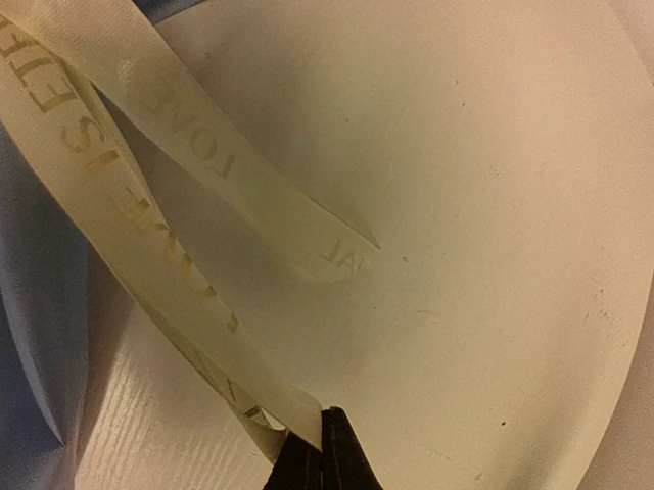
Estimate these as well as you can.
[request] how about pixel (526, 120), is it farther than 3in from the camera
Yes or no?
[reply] Yes.
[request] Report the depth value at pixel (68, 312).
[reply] Around 10.1cm.
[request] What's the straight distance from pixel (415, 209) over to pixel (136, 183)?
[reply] It's about 11.6cm.
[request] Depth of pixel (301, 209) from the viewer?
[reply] The depth is 13.5cm.
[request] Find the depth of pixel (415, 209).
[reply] I'd say 15.4cm.
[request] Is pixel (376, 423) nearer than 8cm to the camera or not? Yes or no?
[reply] No.
